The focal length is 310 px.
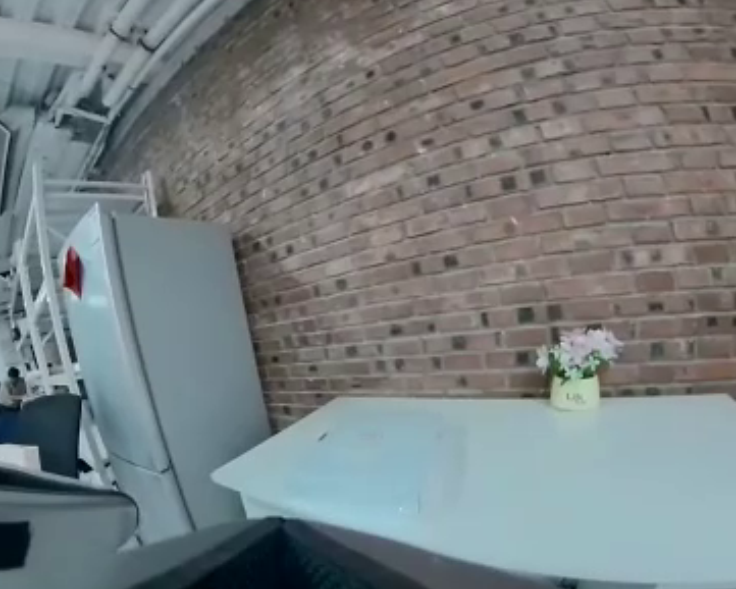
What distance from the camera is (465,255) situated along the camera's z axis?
2.976ft

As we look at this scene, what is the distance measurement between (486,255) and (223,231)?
3.070 feet

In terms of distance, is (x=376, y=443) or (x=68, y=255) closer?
(x=376, y=443)

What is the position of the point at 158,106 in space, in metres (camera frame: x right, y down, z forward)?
(-1.109, -1.167, 1.456)

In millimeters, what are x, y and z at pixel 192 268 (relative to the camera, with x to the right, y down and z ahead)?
(-597, -116, 972)

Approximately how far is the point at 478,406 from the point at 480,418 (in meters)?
0.09

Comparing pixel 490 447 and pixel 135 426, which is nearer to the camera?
pixel 490 447

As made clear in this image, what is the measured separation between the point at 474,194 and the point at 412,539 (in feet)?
2.76

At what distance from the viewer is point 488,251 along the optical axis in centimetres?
88.4

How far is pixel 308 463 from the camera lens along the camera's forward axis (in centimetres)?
60.3

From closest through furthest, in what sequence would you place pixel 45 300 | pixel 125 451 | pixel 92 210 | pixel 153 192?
pixel 92 210 → pixel 125 451 → pixel 45 300 → pixel 153 192

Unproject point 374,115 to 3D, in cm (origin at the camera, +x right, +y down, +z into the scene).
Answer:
(4.0, -57.8, 98.8)

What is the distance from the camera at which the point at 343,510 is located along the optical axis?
43.2 centimetres

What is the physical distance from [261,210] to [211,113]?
2.017 feet

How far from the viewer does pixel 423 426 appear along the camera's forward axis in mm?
639

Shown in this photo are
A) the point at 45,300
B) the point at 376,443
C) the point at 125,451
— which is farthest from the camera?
the point at 45,300

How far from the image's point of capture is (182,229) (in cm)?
96.5

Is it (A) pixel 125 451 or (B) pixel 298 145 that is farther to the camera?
(B) pixel 298 145

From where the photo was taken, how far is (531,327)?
0.84m

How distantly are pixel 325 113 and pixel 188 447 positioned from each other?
123.4 centimetres

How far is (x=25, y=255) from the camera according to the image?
121.0cm

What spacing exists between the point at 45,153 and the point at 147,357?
200.4cm

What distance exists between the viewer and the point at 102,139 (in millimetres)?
1527
